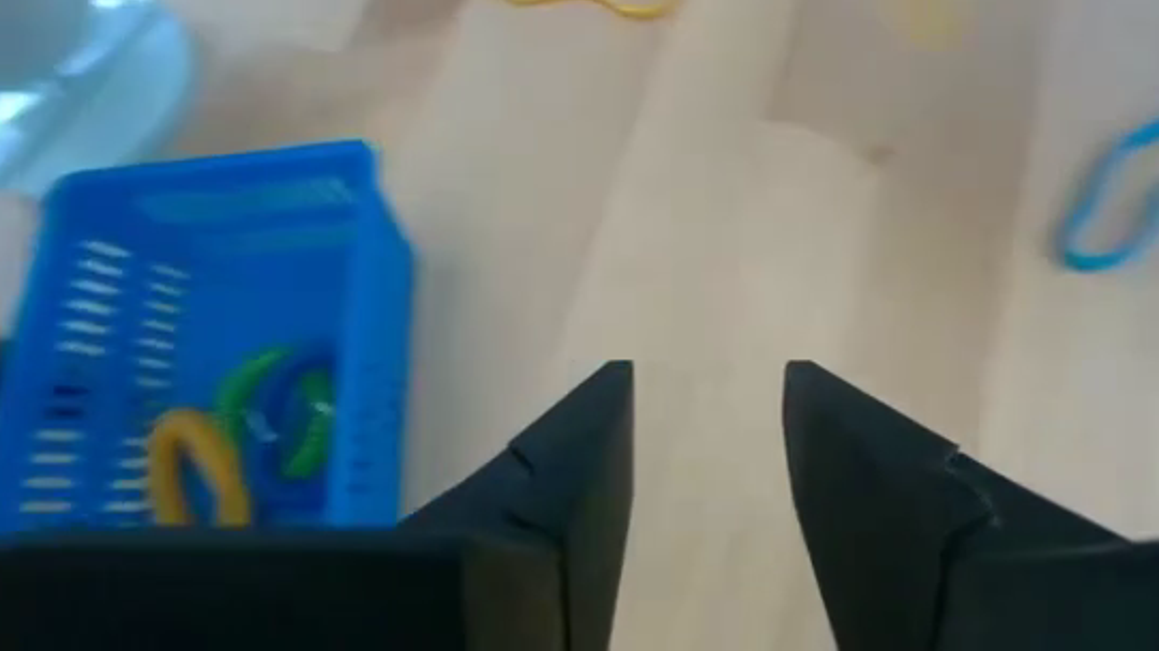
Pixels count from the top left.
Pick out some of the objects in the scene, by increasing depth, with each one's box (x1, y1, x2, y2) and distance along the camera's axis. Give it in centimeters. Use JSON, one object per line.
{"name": "green rubber band", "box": [216, 347, 334, 480], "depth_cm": 22.9}
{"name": "blue rubber band", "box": [244, 345, 334, 508], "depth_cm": 23.1}
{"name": "yellow rubber band", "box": [148, 409, 253, 527], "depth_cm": 23.4}

